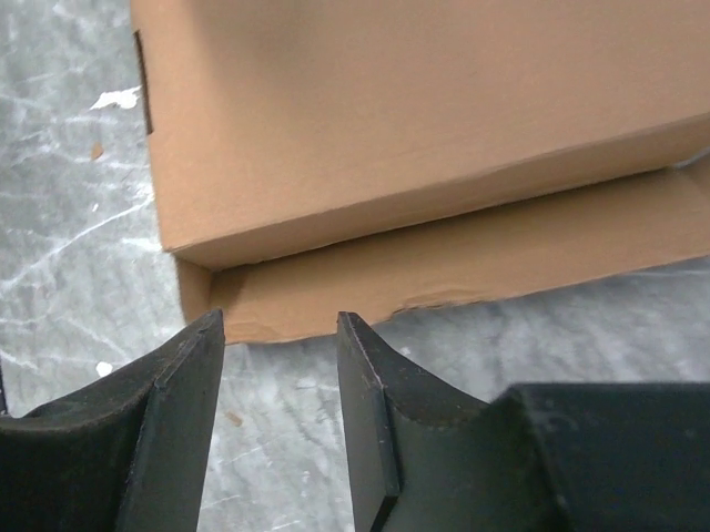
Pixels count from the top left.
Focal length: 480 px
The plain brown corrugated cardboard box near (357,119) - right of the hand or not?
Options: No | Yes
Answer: Yes
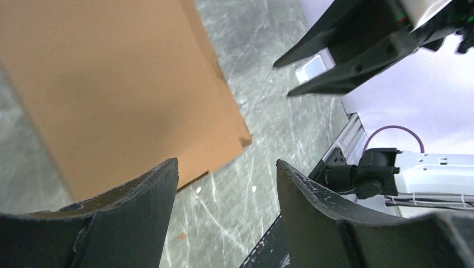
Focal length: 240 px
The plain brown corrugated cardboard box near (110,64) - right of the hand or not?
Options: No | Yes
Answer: No
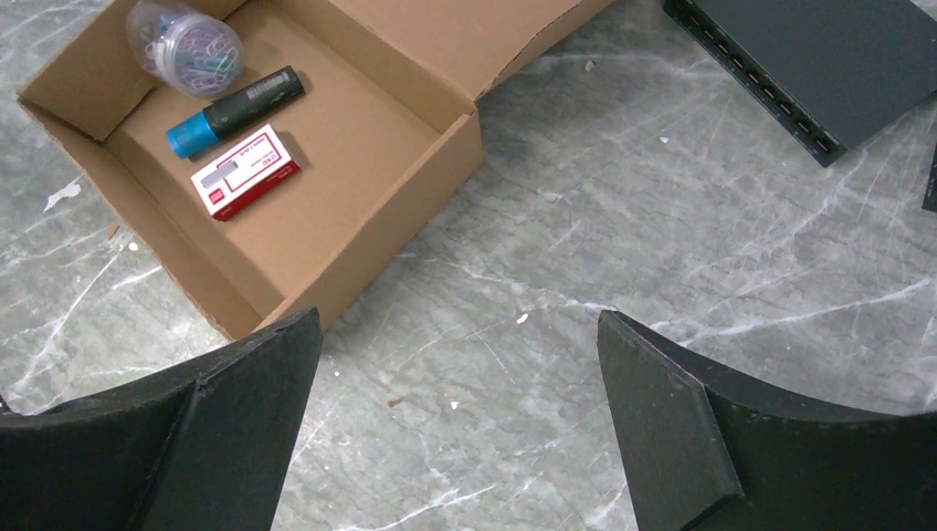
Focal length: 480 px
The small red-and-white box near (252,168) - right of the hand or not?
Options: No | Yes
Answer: No
